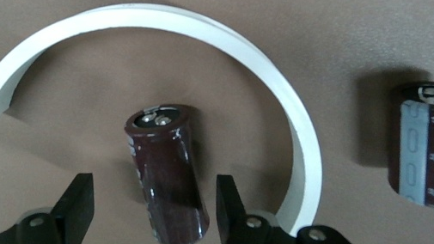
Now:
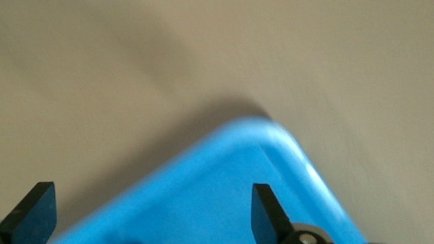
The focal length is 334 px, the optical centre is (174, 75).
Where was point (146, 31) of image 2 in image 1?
out of view
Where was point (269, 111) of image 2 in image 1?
out of view
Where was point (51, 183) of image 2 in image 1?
on the gripper
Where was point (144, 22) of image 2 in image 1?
out of view
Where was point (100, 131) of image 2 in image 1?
out of view
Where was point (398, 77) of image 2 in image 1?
out of view
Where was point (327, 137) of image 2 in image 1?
out of view
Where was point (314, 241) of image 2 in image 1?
on the gripper
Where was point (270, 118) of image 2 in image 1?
out of view
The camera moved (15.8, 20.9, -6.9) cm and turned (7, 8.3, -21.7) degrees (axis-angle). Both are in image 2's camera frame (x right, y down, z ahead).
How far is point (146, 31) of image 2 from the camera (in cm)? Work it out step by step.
In image 1: out of view, so can't triangulate
Depth by eye ≈ 24.8 cm
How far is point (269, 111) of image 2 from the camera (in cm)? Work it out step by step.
In image 1: out of view, so can't triangulate
Depth by eye ≈ 25.6 cm
